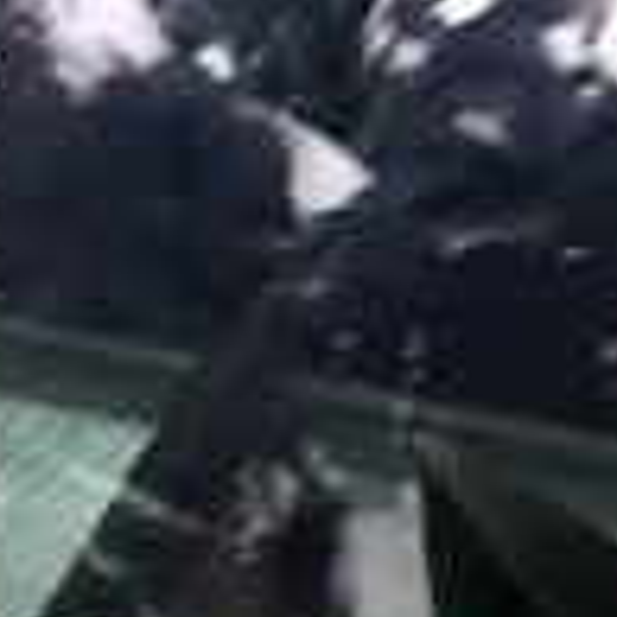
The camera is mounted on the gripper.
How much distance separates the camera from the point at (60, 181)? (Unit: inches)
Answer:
14.0 inches
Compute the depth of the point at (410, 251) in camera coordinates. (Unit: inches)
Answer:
13.3 inches
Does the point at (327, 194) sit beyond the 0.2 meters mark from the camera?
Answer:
yes
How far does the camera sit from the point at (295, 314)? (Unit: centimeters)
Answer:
35.6 centimeters
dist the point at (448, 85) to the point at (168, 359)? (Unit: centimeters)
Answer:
10.8 centimeters
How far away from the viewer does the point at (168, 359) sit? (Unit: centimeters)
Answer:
37.5 centimeters
